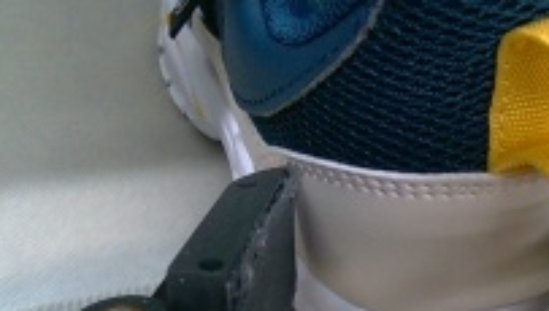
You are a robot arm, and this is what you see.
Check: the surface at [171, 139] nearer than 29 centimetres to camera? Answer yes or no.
yes
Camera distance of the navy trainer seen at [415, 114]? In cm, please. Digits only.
7.4
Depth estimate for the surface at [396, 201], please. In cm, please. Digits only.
8.1
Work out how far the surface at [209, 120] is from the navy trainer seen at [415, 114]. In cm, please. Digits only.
11.0
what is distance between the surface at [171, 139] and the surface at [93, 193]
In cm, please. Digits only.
2.8
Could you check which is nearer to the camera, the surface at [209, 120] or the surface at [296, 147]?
surface at [296, 147]
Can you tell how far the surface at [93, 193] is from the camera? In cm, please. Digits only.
17.7
